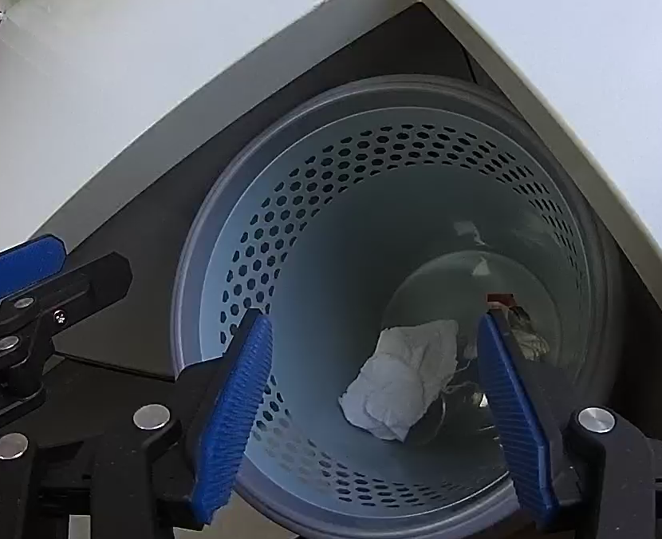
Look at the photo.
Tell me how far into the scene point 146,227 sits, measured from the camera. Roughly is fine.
0.35 m, roughly.
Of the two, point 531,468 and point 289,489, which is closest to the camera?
It's point 531,468.
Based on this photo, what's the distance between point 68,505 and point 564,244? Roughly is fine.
Best guess: 0.28 m.
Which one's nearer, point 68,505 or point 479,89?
Closer: point 68,505
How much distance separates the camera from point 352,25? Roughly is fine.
The depth is 0.25 m.
